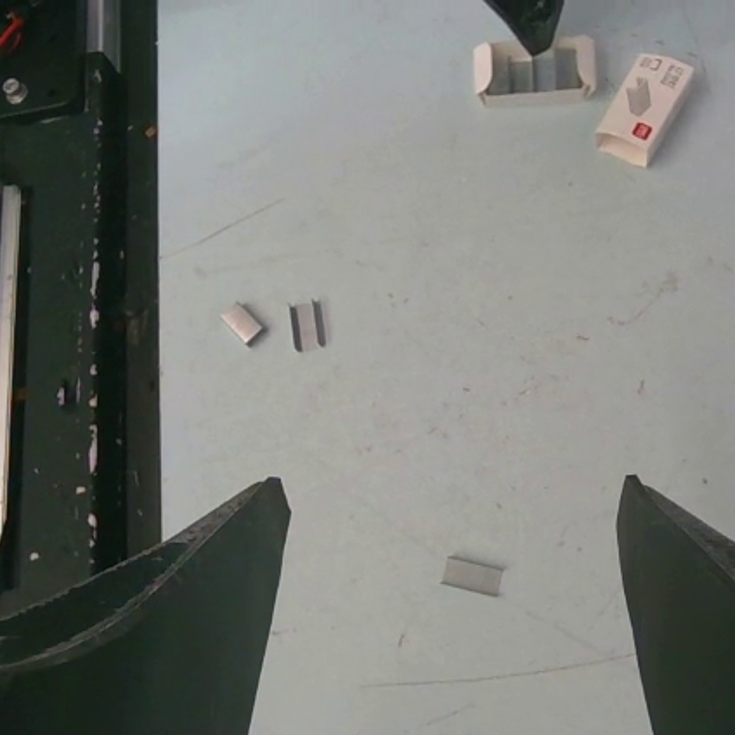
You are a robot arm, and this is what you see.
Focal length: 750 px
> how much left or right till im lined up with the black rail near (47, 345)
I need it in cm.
21.9 cm left
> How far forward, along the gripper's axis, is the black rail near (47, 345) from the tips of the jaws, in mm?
201 mm
